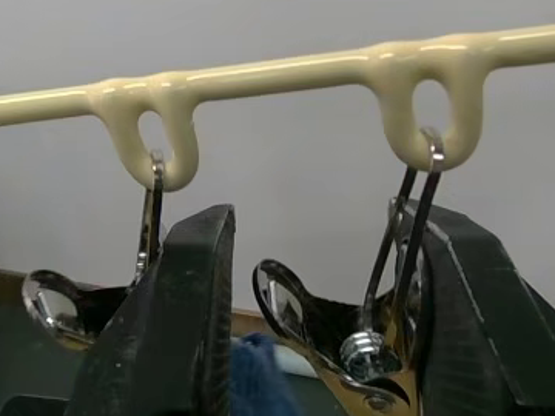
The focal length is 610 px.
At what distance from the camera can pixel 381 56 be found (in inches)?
3.43

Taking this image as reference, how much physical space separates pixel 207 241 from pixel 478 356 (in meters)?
0.036

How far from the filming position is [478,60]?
85 millimetres

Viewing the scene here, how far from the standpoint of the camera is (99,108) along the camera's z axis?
0.098 metres

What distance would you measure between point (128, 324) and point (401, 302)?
0.154 feet

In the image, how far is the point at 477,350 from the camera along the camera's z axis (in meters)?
0.071

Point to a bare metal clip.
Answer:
(384, 407)

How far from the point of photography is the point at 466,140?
0.307 ft

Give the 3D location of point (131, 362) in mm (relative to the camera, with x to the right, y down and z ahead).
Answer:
(-15, 16, 65)

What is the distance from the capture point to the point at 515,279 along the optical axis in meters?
0.075

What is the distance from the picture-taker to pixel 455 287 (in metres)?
0.077

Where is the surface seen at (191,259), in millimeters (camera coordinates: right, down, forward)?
(-11, 6, 77)

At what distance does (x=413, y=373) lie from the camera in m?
0.095
